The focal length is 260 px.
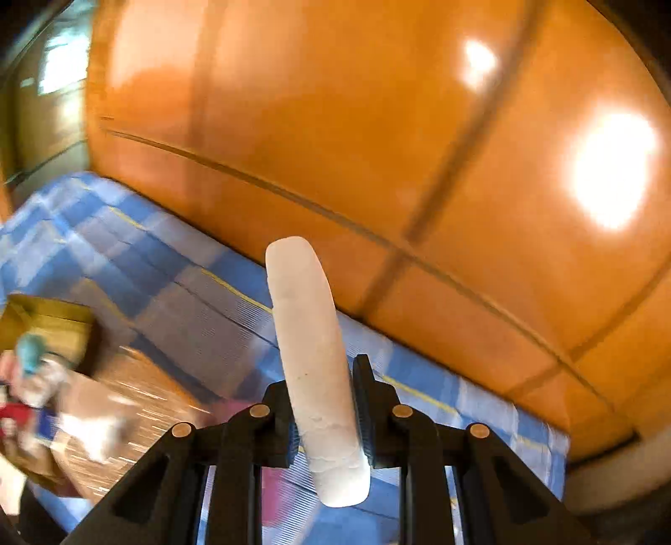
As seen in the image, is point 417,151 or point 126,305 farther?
point 126,305

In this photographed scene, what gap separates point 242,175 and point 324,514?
505 mm

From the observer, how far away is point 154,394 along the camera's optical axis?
0.182 meters

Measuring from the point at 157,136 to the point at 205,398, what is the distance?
501 mm

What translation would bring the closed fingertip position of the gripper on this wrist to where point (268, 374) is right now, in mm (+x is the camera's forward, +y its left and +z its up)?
(207, 86, -76)

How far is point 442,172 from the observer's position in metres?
0.258

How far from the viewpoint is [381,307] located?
43.9cm

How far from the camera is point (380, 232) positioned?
0.345 m

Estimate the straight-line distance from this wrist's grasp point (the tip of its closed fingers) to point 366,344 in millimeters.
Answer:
299

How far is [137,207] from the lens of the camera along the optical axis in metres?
0.446

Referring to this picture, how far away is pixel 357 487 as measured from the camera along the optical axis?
0.077 meters

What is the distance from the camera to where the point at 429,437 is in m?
0.062

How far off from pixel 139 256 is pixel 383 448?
49.6cm

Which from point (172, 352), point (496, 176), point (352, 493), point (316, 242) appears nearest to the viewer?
point (352, 493)

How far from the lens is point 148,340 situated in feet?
0.990

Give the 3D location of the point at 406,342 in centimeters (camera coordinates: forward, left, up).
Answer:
(46.7, -14.5, -9.4)

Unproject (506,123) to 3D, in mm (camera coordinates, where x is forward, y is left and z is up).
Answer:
(183, -190, 182)

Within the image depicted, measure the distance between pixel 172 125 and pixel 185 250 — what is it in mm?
250

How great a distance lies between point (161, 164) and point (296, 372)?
56.6cm

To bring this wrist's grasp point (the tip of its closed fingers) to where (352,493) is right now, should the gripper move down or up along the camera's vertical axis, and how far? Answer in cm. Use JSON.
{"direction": "down", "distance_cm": 4.0}

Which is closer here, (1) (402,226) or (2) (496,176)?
(2) (496,176)

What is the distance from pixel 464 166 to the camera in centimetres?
24.0

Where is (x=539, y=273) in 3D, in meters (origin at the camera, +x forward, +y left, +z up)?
(0.272, -0.293, 0.027)

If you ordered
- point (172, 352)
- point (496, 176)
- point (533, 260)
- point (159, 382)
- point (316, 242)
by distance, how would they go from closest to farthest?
point (159, 382) < point (496, 176) < point (533, 260) < point (172, 352) < point (316, 242)

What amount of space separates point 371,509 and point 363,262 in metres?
0.368

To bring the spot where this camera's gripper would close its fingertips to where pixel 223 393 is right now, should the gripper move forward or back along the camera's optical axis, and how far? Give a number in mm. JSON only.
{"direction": "forward", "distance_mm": 169}
